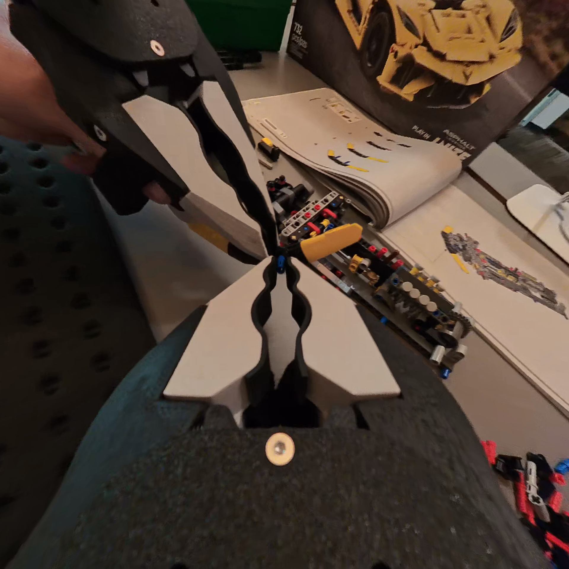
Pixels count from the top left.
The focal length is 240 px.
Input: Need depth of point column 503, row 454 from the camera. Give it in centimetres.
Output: About 17.9 cm.
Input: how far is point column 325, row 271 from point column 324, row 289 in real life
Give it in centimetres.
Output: About 11.3 cm.
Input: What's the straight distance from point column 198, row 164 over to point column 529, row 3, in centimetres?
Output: About 40.2 cm.
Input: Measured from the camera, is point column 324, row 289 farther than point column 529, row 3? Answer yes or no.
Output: No.
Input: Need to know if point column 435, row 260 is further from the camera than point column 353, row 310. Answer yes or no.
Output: Yes.
